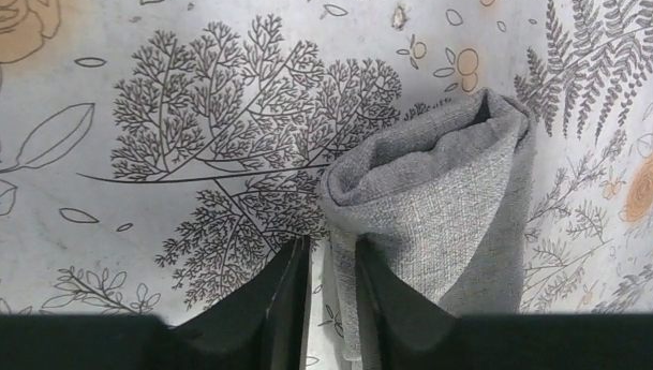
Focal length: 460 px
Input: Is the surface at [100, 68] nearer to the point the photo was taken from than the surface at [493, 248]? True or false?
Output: True
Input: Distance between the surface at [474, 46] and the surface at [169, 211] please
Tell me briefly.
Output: My estimate is 11.9 centimetres.
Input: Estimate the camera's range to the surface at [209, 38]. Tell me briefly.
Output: I'd say 11.6 centimetres.
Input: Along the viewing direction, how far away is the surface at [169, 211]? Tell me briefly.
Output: Close to 12.5 centimetres.
